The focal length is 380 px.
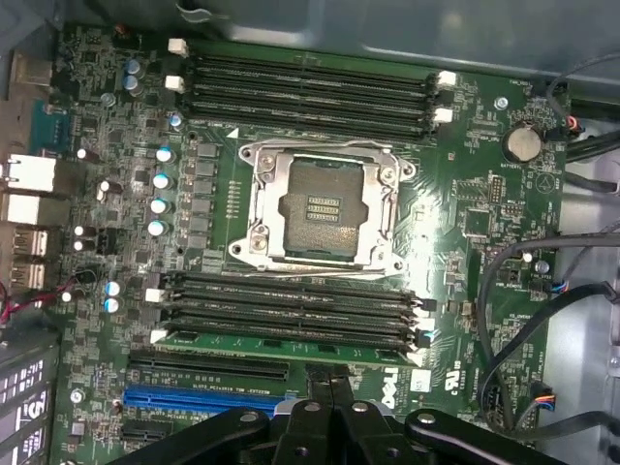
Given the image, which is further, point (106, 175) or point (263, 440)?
point (106, 175)

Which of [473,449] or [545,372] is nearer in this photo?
[473,449]

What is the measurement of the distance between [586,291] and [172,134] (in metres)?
0.258

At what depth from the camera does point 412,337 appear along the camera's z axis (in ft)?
0.696

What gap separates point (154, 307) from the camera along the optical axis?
0.665ft

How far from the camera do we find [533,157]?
0.224 m

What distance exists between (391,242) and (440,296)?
0.044 meters

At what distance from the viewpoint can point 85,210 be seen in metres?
0.218

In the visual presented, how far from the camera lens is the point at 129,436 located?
212 mm

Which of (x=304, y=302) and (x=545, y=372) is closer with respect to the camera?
(x=304, y=302)

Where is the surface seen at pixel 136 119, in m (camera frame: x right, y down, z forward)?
(-0.100, -0.068, 0.219)

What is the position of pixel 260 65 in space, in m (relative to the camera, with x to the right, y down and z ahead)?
(-0.028, -0.099, 0.218)

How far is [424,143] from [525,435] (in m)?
0.183

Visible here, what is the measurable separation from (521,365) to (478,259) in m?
0.070

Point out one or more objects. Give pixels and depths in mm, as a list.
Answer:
- ram [282, 341]: 214 mm
- processor socket [325, 207]: 221 mm

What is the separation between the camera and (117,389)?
219 mm

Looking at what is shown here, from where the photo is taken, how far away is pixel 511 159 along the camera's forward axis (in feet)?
0.740

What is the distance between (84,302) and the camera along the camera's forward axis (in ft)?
0.717
